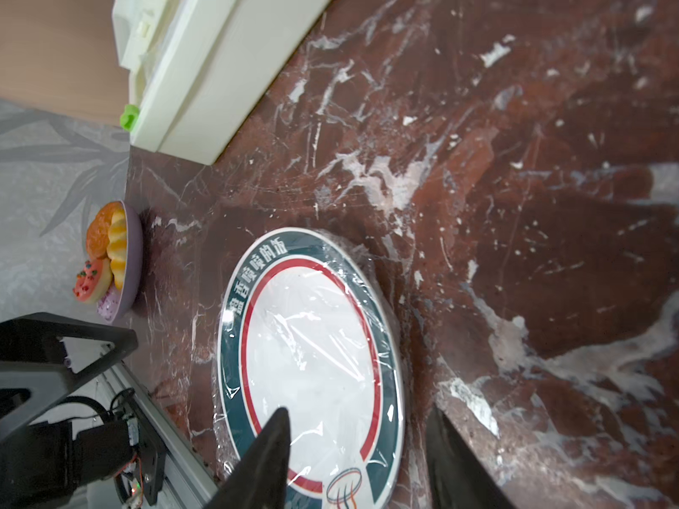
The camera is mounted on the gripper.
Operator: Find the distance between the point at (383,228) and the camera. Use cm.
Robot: 17.5
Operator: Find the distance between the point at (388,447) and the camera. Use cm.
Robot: 14.4
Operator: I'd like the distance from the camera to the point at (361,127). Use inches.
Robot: 7.6
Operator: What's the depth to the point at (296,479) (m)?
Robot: 0.200
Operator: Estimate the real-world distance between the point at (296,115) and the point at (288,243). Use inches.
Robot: 4.2
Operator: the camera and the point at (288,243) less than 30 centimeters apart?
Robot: yes
